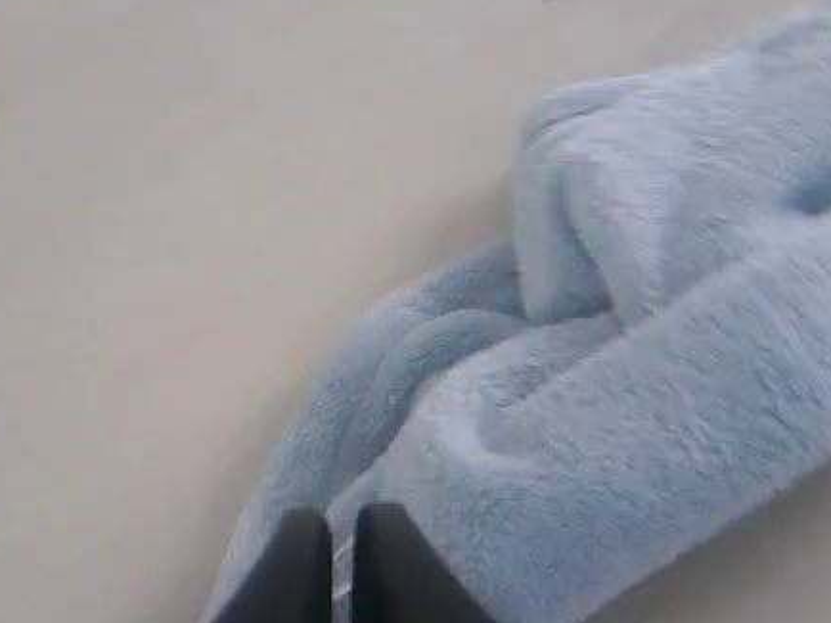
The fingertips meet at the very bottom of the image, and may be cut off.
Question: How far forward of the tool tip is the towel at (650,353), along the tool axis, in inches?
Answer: 5.3

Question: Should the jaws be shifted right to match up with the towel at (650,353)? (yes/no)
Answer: yes

